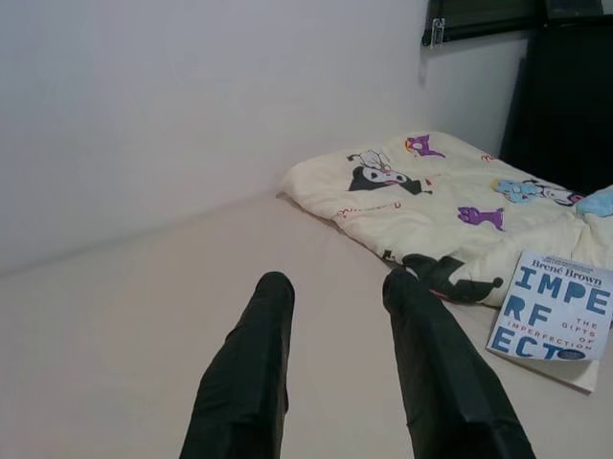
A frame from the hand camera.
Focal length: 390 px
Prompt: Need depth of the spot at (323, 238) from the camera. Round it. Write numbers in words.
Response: Ninety-one centimetres.

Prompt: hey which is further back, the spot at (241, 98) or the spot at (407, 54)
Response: The spot at (407, 54).

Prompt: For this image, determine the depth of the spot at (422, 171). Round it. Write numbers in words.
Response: One hundred ten centimetres.

